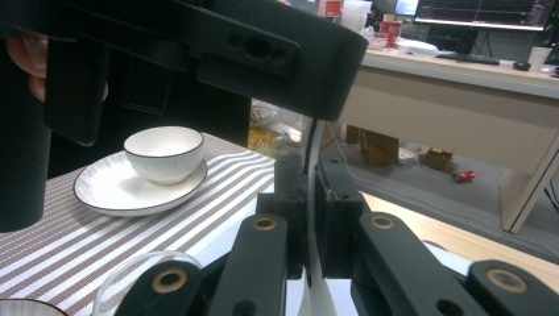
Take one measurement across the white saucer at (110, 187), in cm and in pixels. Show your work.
Physical size ≈ 16.8 cm
Edge pixels: (74, 183), (199, 183)
Apparent size = 199 - 74 = 125 px
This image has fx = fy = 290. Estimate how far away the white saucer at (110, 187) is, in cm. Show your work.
Depth = focal length · physical size / apparent size = 290 · 16.8 / 125 = 39.0 cm
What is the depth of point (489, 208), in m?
1.640
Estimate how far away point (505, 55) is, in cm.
183.9
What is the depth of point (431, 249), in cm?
37.4
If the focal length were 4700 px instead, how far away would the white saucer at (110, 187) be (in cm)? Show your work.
Depth = focal length · physical size / apparent size = 4700 · 16.8 / 125 = 631.7 cm
